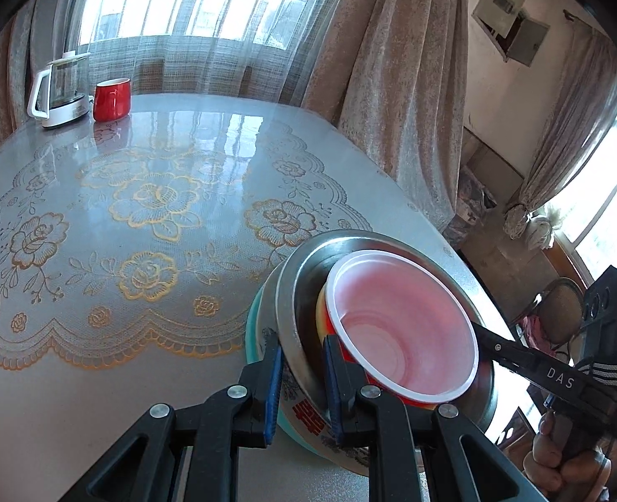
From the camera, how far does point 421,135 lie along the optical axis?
3.378 ft

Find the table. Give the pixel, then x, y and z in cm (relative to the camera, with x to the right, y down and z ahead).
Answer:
(137, 217), at (-18.5, -4.1, 23.2)

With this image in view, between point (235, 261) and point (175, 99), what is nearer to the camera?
point (235, 261)

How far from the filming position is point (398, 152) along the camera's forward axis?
3.090 feet

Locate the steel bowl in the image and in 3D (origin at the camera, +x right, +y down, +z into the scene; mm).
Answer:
[304,300], at (-2, 28, 141)

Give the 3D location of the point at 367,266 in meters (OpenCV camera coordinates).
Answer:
(0.040, 0.010, 0.174)

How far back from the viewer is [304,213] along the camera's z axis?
0.334m

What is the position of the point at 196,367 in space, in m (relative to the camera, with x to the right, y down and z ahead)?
(-0.081, 0.082, 0.157)

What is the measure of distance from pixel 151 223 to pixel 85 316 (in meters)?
0.122

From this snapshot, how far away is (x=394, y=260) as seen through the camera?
0.588 feet

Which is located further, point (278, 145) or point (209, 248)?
point (278, 145)

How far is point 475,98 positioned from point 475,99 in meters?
0.011

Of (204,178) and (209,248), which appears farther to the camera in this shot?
(204,178)

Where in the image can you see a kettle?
(60,94)

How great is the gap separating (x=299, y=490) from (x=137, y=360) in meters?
0.148

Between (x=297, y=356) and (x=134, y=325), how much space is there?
13.9 centimetres

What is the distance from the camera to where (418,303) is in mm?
182

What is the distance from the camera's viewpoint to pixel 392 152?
3.088ft

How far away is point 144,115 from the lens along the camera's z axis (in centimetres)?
42.4

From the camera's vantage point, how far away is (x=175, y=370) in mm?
149

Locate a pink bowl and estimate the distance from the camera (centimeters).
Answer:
(404, 334), 18.0 centimeters
